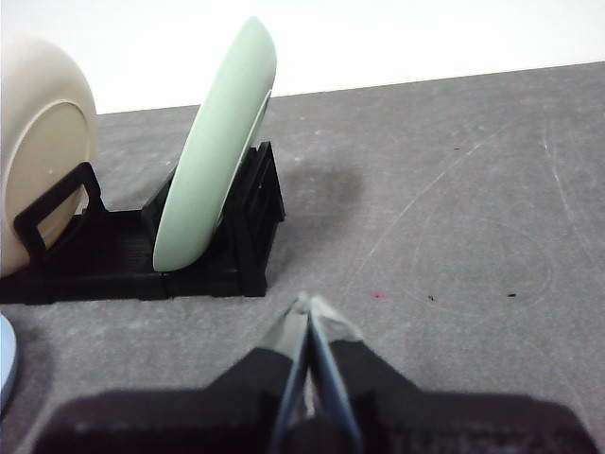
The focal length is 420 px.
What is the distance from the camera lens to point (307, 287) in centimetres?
32.5

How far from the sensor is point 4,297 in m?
0.352

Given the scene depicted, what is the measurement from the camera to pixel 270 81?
0.291 meters

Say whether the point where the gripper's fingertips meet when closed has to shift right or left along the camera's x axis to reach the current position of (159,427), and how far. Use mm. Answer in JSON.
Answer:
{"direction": "left", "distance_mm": 18}

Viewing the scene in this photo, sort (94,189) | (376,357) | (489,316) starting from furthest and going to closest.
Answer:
(94,189) > (489,316) > (376,357)

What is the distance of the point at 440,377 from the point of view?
24.4 centimetres

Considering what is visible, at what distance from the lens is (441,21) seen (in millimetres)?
663

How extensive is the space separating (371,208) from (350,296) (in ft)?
0.396

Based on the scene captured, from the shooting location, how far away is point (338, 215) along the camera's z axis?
1.323 ft

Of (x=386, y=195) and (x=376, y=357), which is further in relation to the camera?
(x=386, y=195)

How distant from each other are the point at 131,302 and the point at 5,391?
10.2 centimetres

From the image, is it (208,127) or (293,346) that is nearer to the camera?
(293,346)

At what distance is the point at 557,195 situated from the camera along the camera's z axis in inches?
14.92

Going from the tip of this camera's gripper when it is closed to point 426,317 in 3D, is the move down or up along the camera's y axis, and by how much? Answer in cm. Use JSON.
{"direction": "down", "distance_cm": 3.5}

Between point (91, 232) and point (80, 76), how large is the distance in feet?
0.466

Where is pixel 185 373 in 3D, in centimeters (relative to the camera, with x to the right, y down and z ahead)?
(-7.9, 9.4, 27.2)

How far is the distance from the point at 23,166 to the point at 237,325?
19.1 centimetres

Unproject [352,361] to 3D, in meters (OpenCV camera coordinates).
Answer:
(0.009, 0.029, 0.090)

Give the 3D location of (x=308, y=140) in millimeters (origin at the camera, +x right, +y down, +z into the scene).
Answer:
(-2, -114, 567)

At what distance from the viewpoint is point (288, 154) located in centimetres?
53.8

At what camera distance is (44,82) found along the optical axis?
1.003ft

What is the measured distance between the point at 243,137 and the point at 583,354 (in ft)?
0.766

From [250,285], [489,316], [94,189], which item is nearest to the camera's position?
[489,316]

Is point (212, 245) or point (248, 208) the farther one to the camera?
point (212, 245)

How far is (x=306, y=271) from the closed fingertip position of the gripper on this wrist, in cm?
20.6

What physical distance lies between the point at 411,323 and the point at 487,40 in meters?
0.567

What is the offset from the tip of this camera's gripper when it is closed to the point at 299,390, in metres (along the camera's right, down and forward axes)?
(-0.003, 0.016, -0.026)
